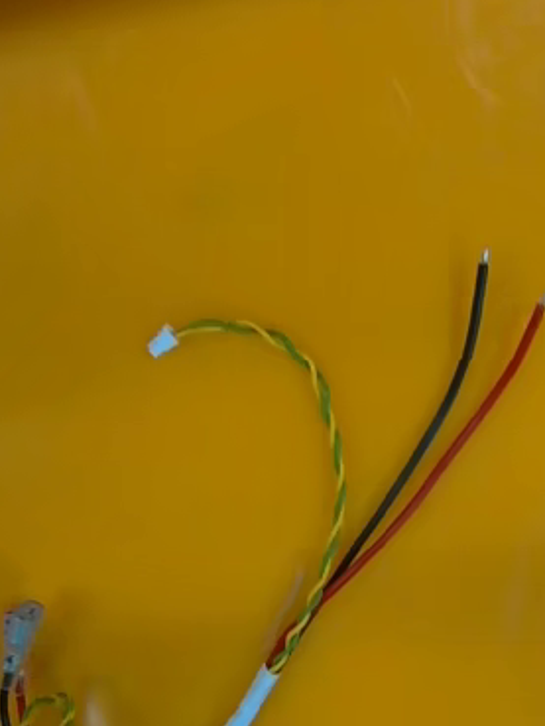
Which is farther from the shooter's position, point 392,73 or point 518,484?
point 518,484

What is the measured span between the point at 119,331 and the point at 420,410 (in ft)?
0.205

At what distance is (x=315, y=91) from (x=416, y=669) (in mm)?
126

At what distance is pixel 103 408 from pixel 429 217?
75mm

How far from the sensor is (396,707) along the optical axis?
0.585 ft

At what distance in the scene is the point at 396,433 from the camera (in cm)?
15.9

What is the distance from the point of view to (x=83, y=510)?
0.167 metres

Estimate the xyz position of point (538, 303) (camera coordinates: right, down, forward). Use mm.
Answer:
(51, -11, 150)

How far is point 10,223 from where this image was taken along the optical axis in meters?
0.150

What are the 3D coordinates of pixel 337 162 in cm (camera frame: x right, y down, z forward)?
(1.2, -3.6, 14.5)

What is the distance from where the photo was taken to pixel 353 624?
17.2 centimetres

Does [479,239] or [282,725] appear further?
[282,725]

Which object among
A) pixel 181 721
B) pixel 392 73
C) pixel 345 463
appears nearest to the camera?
pixel 392 73

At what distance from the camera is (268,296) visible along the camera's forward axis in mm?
152

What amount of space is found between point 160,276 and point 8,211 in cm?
3.1

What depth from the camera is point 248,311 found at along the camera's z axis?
0.503ft

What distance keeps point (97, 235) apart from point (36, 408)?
0.126 feet

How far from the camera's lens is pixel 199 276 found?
0.152 meters

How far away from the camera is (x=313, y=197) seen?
14.7 cm

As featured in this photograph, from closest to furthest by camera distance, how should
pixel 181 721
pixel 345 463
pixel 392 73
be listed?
pixel 392 73, pixel 345 463, pixel 181 721

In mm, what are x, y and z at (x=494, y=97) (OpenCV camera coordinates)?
(39, -47, 141)

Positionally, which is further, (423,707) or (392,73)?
(423,707)

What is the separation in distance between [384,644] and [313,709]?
2.5cm
